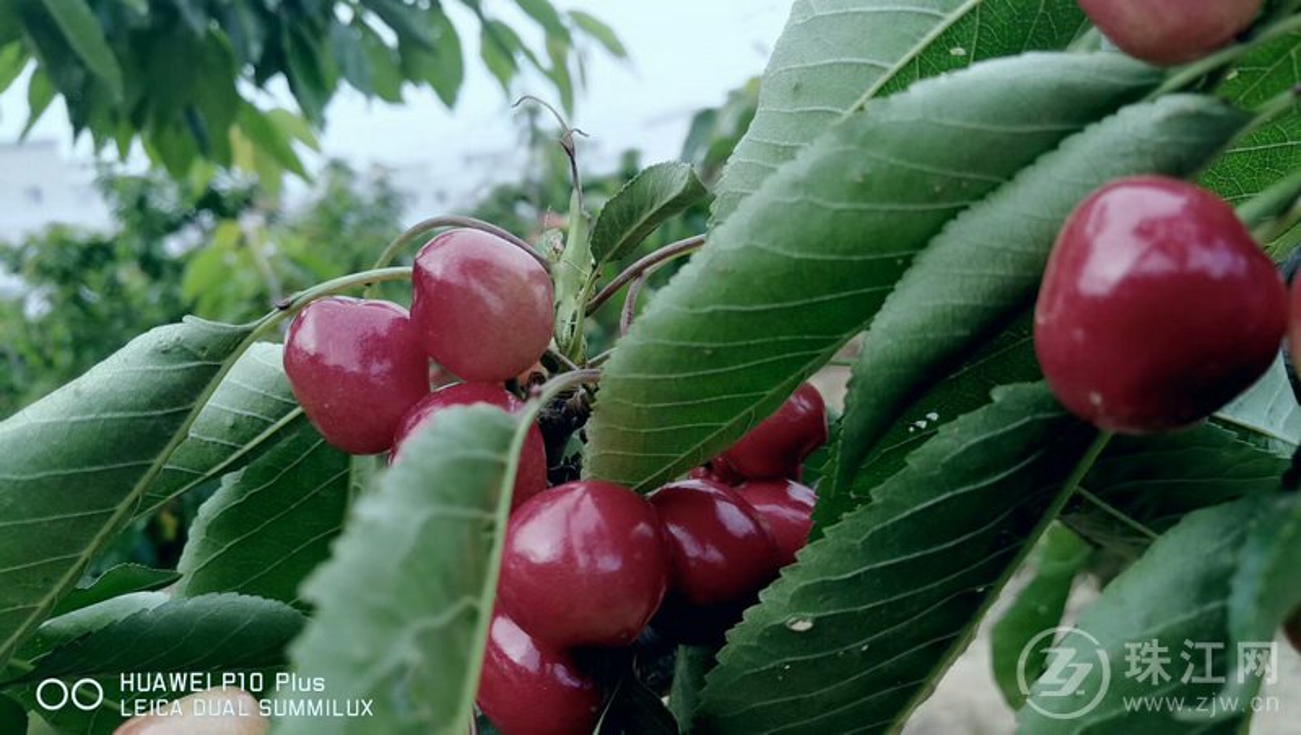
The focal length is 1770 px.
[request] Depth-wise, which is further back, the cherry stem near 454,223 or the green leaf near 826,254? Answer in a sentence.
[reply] Between the green leaf near 826,254 and the cherry stem near 454,223, the one that lies farther from the camera is the cherry stem.
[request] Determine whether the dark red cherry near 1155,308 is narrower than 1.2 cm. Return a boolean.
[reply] False
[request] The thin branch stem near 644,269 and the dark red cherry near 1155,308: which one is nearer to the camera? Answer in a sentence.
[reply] Of the thin branch stem near 644,269 and the dark red cherry near 1155,308, nearest the camera position is the dark red cherry.
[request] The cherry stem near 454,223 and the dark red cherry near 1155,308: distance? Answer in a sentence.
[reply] The distance of the cherry stem near 454,223 from the dark red cherry near 1155,308 is about 12.4 cm.
